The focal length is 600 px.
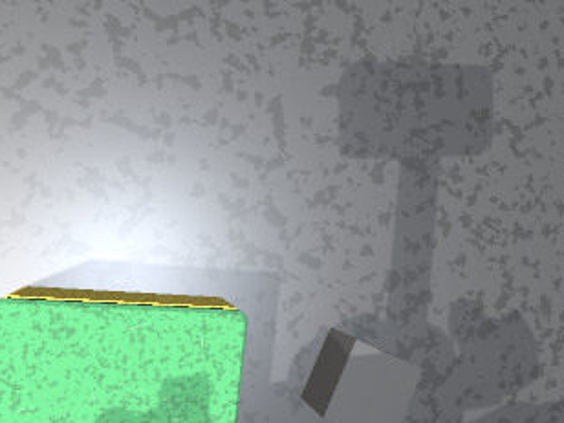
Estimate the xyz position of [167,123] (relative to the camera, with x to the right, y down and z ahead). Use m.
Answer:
(-0.036, -0.028, 0.200)

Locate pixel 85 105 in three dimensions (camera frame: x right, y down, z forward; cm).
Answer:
(-6.0, -3.3, 19.4)

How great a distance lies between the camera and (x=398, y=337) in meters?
0.216

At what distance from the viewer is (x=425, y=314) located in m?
0.219

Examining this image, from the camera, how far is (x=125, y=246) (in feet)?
0.642

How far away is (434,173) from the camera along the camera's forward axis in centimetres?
22.2

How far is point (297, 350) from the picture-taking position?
207 mm

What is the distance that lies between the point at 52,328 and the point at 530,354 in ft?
0.569

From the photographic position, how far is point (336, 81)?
0.214m

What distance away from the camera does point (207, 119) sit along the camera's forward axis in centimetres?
20.3

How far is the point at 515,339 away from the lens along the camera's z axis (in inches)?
8.99
